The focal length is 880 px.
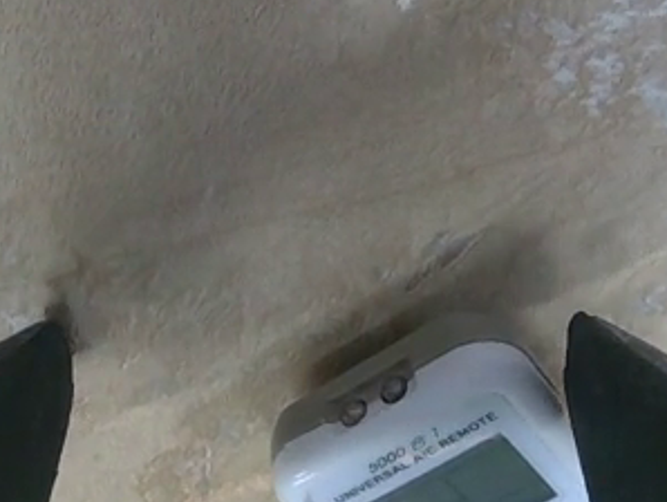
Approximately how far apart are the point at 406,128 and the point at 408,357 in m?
0.038

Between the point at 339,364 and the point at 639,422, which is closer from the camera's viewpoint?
the point at 639,422

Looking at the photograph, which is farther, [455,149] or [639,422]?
[455,149]

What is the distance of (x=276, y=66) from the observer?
5.00 inches

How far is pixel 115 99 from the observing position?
0.415ft

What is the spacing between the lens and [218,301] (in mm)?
152

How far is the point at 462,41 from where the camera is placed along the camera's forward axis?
129mm

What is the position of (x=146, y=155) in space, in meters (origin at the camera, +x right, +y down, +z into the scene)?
(-0.028, -0.014, 0.133)

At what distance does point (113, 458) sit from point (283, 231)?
2.41 inches

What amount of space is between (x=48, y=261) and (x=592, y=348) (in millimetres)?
86

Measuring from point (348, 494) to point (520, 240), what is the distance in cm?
5.3

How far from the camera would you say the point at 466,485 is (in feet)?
0.506

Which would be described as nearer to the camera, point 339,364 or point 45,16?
point 45,16

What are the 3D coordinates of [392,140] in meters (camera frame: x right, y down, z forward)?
(0.009, -0.017, 0.137)

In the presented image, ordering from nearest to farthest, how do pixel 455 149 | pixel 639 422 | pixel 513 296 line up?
pixel 639 422, pixel 455 149, pixel 513 296

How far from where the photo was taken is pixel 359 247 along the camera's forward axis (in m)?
0.149

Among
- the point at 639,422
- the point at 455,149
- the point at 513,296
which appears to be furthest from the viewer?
the point at 513,296

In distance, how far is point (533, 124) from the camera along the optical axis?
0.139 meters

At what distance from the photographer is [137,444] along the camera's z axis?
0.558ft

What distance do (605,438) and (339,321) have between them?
51 millimetres

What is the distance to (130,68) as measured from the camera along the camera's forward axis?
0.407 ft

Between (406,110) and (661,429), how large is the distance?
5.9 centimetres

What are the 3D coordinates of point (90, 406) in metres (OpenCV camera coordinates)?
(-0.045, 0.029, 0.162)
